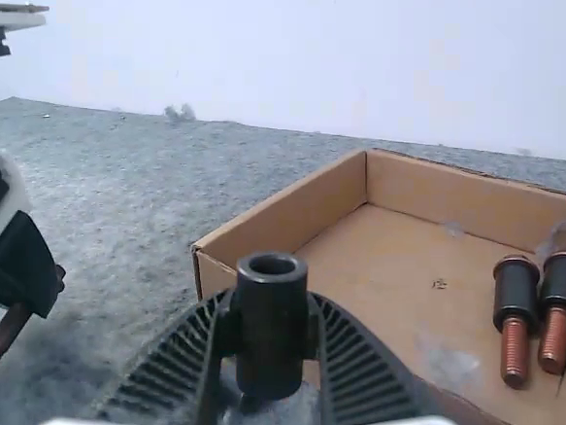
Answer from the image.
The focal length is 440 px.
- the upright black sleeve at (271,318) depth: 11.0 centimeters
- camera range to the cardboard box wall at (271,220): 23.5 centimeters
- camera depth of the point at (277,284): 10.7 centimeters
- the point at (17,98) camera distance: 61.7 centimeters
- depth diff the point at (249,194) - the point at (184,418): 26.0 centimeters
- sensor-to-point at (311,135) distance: 44.5 centimeters
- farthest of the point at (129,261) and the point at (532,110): the point at (532,110)
